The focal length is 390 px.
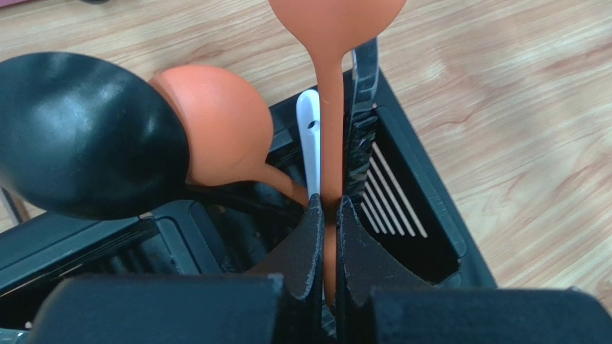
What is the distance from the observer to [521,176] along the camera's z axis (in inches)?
12.05

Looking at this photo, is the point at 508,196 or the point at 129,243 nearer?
the point at 129,243

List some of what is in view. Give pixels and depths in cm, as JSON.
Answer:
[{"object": "white handle", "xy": [308, 127], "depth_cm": 14.7}, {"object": "black spoon", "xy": [69, 133], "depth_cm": 10.3}]

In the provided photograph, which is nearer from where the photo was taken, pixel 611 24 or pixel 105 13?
pixel 105 13

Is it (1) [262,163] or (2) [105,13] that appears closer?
(1) [262,163]

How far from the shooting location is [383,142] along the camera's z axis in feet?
0.529

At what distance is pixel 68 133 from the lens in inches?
4.06

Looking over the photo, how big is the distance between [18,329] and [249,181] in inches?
3.80

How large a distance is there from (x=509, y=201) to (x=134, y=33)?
306 mm

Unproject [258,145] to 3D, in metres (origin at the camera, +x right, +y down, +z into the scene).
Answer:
(-0.015, -0.008, 0.126)

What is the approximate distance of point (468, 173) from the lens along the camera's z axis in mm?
299

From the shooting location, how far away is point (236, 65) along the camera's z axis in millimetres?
281

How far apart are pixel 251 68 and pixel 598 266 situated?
321 millimetres

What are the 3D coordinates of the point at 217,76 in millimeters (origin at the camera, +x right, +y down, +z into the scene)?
(-25, -28, 113)

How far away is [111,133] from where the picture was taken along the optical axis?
0.106 m

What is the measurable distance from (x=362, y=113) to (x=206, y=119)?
0.200 feet

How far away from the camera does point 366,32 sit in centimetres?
10.8

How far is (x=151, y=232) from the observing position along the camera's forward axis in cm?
14.5
